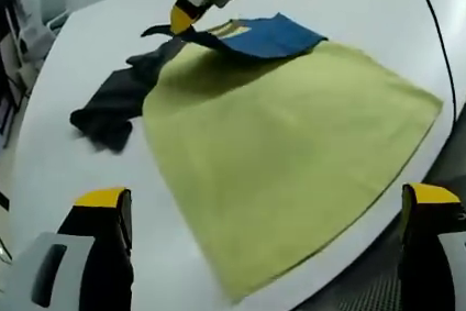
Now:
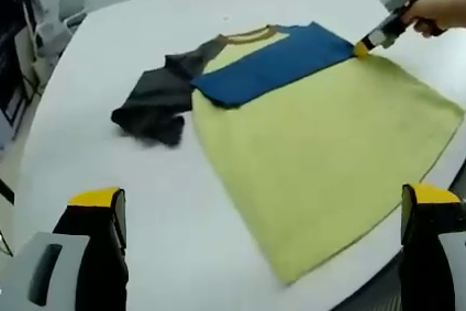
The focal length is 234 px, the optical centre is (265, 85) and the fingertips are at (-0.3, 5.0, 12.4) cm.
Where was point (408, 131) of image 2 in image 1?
[377, 126]
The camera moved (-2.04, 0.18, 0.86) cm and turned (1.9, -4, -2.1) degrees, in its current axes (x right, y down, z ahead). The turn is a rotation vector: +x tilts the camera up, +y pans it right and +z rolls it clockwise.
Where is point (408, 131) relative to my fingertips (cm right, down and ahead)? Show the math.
In image 1: (377, 126)
Lens distortion: too large to triangulate
Depth: about 26.4 cm
Right of the camera: about 18.9 cm
Down from the camera: about 6.0 cm
Offset = (right, down, depth) - fingertips = (18.9, 6.0, 26.4) - (-0.3, 5.0, 12.4) = (19.2, 1.0, 14.0) cm
If I closed now, would that point be between the fingertips? no
